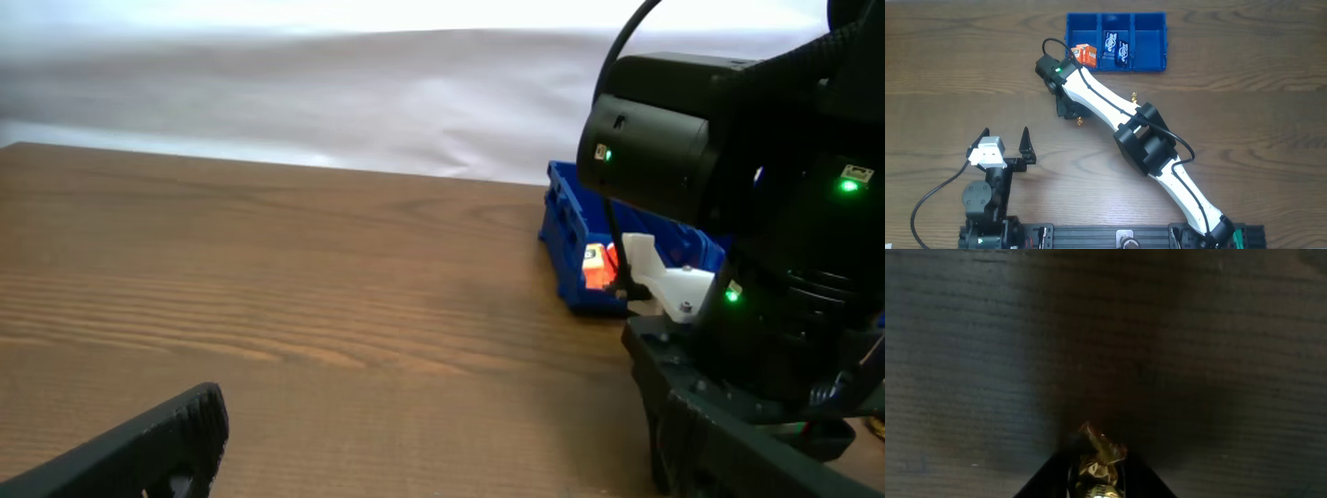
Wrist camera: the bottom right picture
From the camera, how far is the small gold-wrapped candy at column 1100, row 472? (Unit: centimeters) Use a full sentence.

From where the picture was taken, the small gold-wrapped candy at column 1100, row 472 is about 8.2cm away.

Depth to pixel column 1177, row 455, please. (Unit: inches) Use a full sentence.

The distance from the camera to pixel column 1177, row 455 is 3.9in.

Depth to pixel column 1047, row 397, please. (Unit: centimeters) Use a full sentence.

The range from the camera to pixel column 1047, row 397 is 8.5cm.

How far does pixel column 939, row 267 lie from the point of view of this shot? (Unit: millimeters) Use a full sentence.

From the viewpoint of this photo, pixel column 939, row 267 is 67mm away.

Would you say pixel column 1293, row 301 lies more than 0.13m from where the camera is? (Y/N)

N.

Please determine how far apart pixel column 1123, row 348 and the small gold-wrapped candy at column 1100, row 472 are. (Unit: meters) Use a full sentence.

In the real scene, pixel column 1123, row 348 and the small gold-wrapped candy at column 1100, row 472 are separated by 0.043m, point to point.

